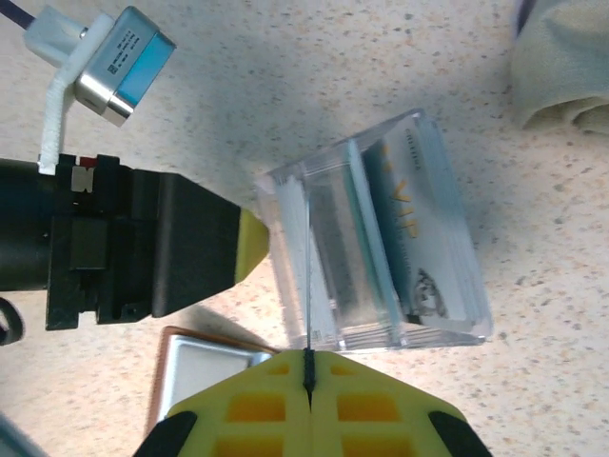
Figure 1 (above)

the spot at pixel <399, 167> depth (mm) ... 166
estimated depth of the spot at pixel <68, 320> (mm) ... 131
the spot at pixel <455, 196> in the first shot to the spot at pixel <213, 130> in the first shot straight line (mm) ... 194
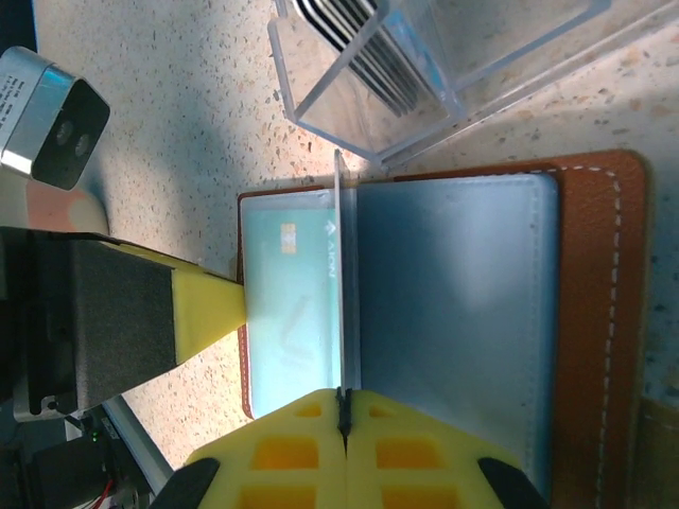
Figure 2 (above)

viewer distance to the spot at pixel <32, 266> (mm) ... 144
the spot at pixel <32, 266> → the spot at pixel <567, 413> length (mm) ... 169
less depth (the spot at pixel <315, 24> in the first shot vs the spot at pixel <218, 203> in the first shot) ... spot at pixel <218, 203> in the first shot
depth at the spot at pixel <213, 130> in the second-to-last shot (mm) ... 279
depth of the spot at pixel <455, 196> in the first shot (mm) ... 147
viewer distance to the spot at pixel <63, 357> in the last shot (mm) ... 146
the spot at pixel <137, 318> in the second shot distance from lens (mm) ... 146
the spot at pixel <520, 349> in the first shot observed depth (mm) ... 201
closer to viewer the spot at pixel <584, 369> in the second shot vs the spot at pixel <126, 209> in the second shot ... spot at pixel <584, 369> in the second shot
